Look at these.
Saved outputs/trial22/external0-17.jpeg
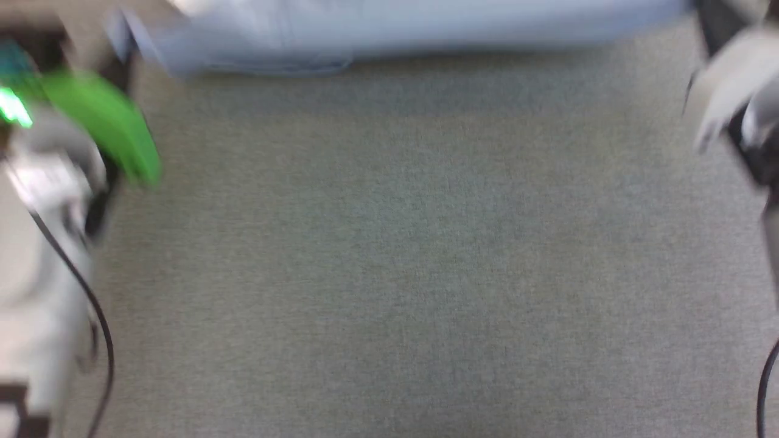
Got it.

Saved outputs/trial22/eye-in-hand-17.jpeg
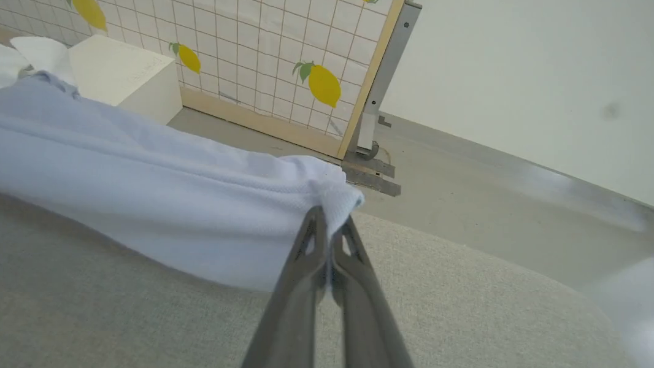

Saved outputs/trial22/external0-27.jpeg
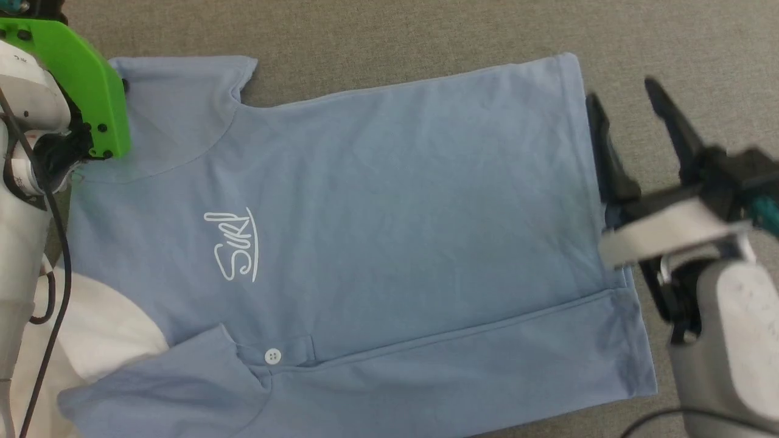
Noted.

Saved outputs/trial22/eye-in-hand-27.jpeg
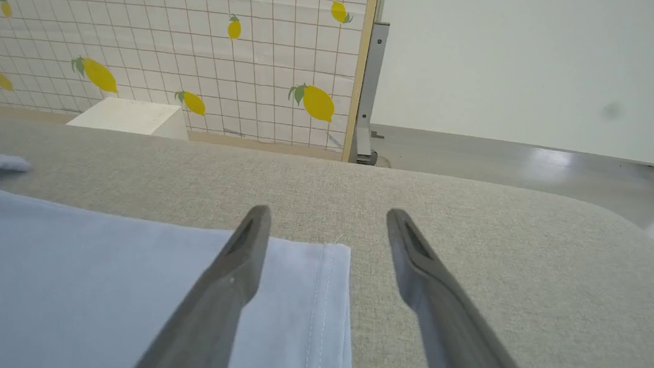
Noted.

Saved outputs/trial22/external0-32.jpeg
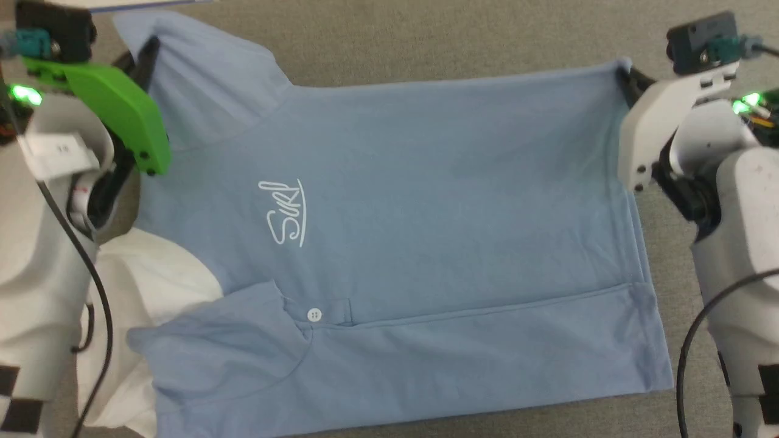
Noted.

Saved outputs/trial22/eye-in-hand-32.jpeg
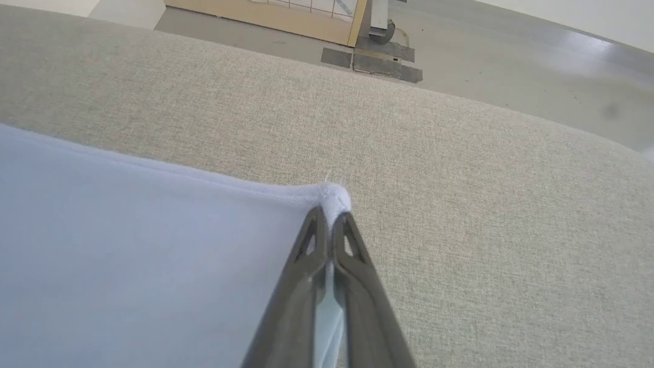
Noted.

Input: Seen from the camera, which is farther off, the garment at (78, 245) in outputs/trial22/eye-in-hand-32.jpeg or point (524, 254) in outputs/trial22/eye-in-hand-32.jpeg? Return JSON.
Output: {"estimate": "point (524, 254) in outputs/trial22/eye-in-hand-32.jpeg"}
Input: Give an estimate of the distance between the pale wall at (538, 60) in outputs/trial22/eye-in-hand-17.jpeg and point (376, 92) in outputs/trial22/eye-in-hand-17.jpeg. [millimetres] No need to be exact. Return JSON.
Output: {"estimate_mm": 393}
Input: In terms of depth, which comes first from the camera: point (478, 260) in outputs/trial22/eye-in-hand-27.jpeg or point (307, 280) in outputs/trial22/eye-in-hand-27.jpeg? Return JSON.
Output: {"estimate": "point (307, 280) in outputs/trial22/eye-in-hand-27.jpeg"}
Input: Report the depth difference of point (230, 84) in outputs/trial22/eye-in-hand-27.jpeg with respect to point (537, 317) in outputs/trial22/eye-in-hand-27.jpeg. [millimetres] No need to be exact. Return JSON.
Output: {"estimate_mm": 583}
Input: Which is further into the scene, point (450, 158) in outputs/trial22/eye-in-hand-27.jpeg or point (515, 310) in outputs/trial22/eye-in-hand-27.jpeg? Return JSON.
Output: {"estimate": "point (450, 158) in outputs/trial22/eye-in-hand-27.jpeg"}
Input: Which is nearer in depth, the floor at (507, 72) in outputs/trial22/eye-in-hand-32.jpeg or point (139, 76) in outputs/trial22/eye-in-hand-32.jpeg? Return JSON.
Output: {"estimate": "point (139, 76) in outputs/trial22/eye-in-hand-32.jpeg"}
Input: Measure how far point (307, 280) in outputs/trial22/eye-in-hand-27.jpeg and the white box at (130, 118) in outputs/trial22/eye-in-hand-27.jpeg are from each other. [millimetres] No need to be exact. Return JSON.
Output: {"estimate_mm": 784}
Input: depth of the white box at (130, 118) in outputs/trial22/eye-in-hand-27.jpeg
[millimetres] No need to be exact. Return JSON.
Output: {"estimate_mm": 756}
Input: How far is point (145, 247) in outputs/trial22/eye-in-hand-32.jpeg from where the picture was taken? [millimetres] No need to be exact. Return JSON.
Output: {"estimate_mm": 139}
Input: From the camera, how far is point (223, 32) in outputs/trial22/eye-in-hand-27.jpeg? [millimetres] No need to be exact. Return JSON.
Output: {"estimate_mm": 695}
